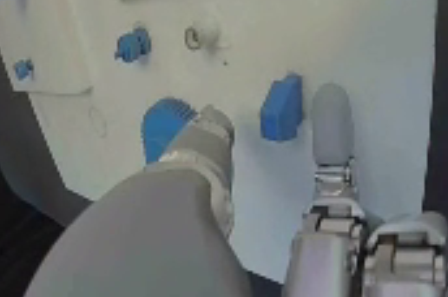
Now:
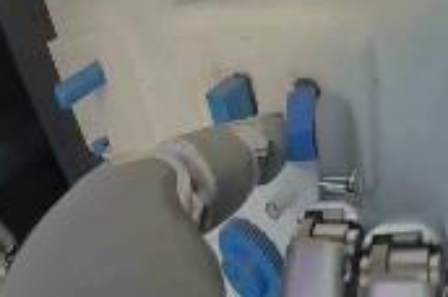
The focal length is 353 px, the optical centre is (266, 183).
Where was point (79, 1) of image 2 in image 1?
out of view
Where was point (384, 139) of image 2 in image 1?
out of view
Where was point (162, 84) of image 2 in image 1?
out of view
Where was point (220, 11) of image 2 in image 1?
out of view
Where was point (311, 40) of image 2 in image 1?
out of view
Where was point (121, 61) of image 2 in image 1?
out of view
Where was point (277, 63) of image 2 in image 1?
out of view
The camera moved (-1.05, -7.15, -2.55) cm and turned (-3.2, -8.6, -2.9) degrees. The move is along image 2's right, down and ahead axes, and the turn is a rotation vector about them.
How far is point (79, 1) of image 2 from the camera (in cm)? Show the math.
Same point in image 1: out of view, so can't triangulate
Depth ≈ 23.2 cm
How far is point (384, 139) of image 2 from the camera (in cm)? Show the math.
Same point in image 1: out of view, so can't triangulate
Depth ≈ 12.9 cm
